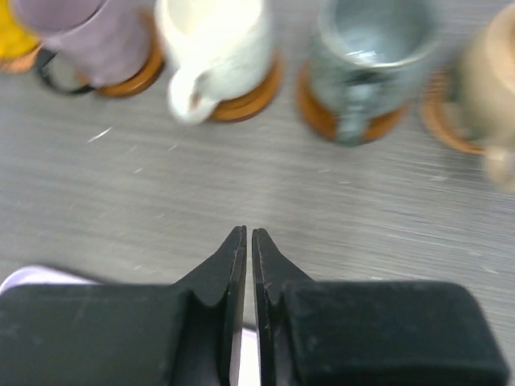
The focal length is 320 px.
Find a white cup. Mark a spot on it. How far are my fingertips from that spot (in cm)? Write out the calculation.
Where the fingertips would meet: at (248, 234), depth ~ 14.9 cm
White cup: at (217, 42), depth ~ 23.0 cm
Ahead = object depth - fingertip depth = 23.0 - 14.9 = 8.1 cm
Right of the fingertips ~ -2.4 cm
Down from the fingertips ~ -13.1 cm
Total distance = sqrt(ahead**2 + right**2 + down**2) = sqrt(8.1**2 + (-2.4)**2 + (-13.1)**2) = 15.6 cm
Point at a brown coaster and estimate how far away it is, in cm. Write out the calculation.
Position in the image: (238, 108)
Edges: (224, 121), (283, 71)
Size in the image = sqrt((283 - 224)**2 + (121 - 71)**2) = 77 px
Physical size ~ 7.9 cm
Depth = focal length * physical size / size in the image = 320 * 7.9 / 77 = 32.8 cm
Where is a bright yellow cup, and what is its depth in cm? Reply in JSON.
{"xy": [17, 40], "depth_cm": 35.1}
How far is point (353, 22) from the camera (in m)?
0.25
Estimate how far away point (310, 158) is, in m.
0.30
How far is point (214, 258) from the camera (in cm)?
10.3
